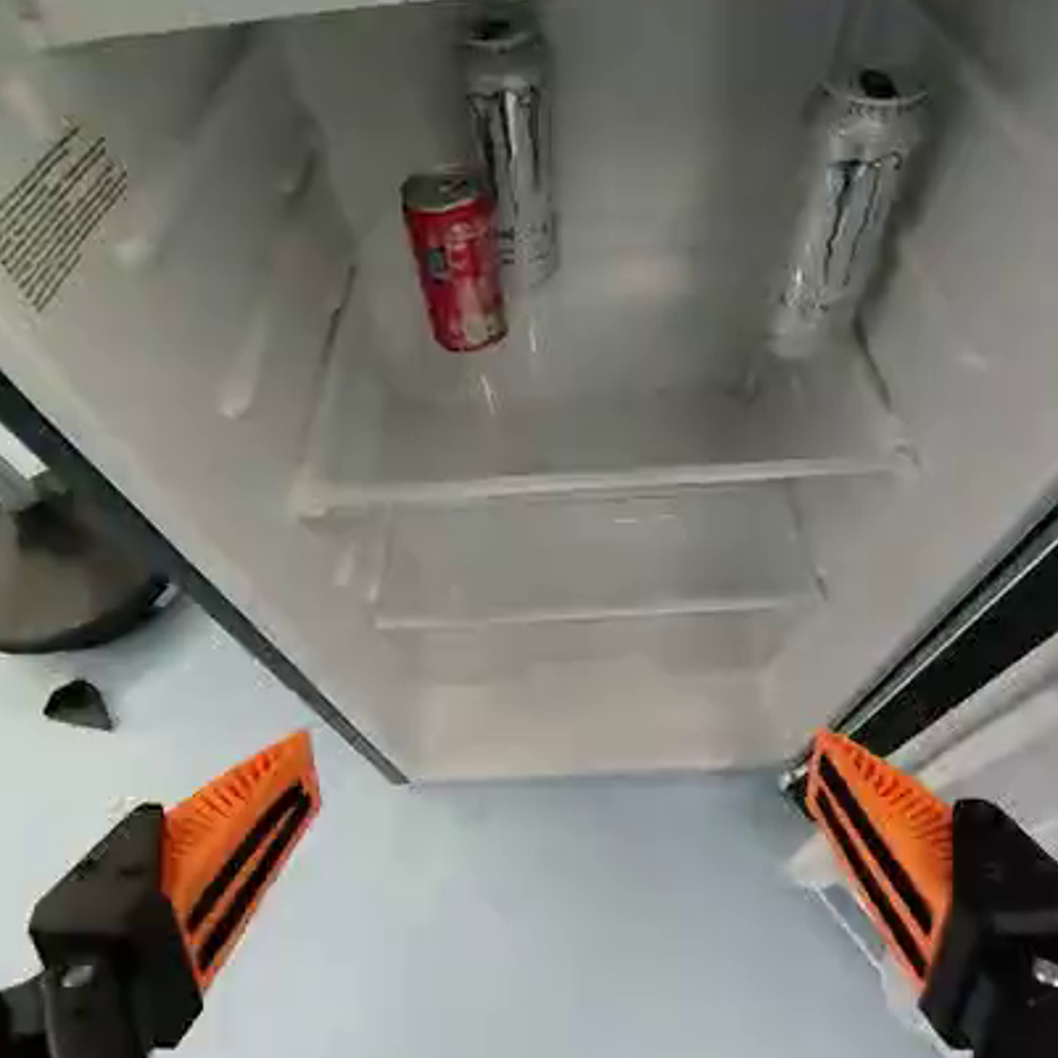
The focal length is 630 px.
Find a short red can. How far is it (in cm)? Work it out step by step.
Pixel: (457, 262)
Endpoints: (417, 269), (499, 250)
Apparent size = √((499 - 417)² + (269 - 250)²) = 84 px
Real size ≈ 5.5 cm
Distance = focal length · real size / apparent size = 630 · 5.5 / 84 = 41.2 cm
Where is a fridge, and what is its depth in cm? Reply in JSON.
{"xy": [138, 349], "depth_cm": 26.4}
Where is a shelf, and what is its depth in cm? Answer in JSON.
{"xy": [597, 478], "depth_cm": 40.0}
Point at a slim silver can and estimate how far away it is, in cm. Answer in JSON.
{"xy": [521, 178], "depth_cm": 42.6}
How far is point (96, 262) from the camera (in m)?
0.240
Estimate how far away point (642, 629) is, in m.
0.723
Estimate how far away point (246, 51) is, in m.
0.362
